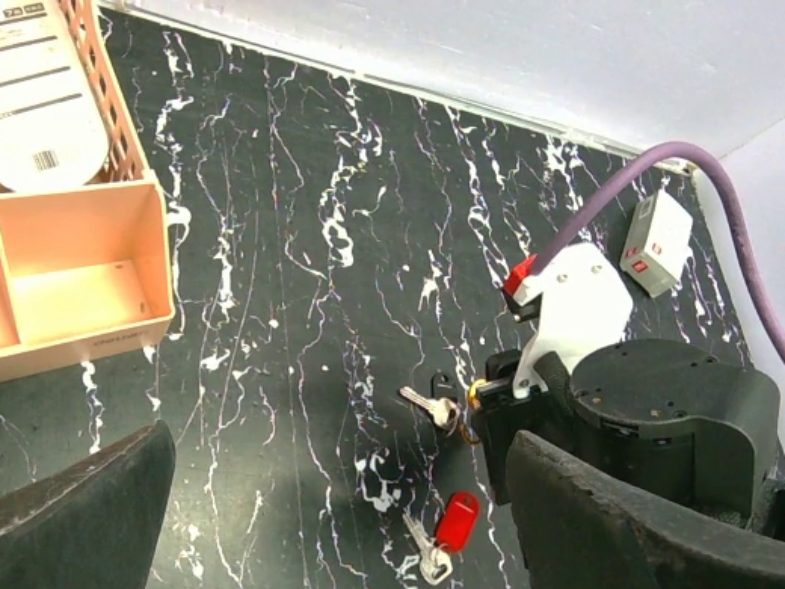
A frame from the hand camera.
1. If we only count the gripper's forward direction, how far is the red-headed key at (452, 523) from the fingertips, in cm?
10.8 centimeters
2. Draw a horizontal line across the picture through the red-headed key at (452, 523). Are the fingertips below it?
No
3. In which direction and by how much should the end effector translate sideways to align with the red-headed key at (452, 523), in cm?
Right 7.9 centimeters
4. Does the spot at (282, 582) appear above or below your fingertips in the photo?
Below
